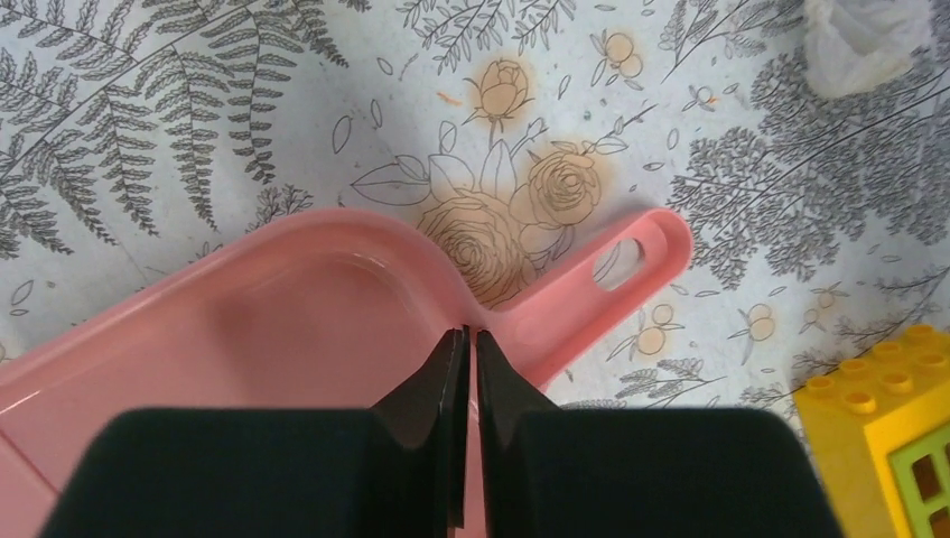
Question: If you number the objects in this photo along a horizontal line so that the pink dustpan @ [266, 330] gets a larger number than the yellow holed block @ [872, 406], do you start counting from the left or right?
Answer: Right.

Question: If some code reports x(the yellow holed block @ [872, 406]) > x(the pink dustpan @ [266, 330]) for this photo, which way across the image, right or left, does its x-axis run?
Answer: Right.

